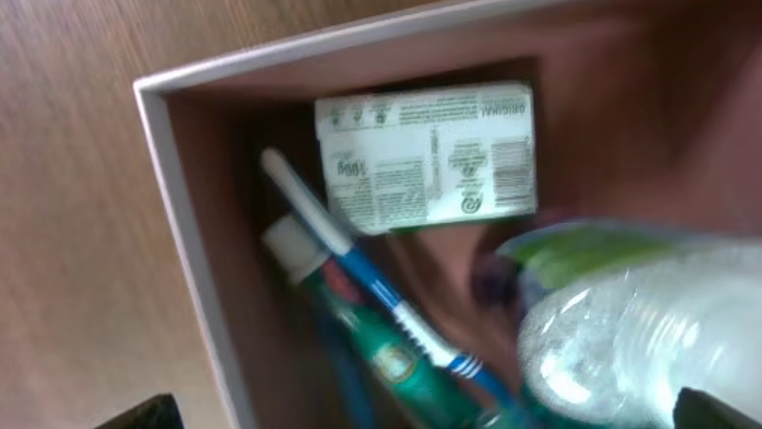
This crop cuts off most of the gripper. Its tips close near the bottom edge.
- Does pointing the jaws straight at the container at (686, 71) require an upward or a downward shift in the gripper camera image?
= up
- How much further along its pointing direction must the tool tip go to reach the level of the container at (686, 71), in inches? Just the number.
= 5.7
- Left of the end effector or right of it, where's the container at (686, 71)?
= right
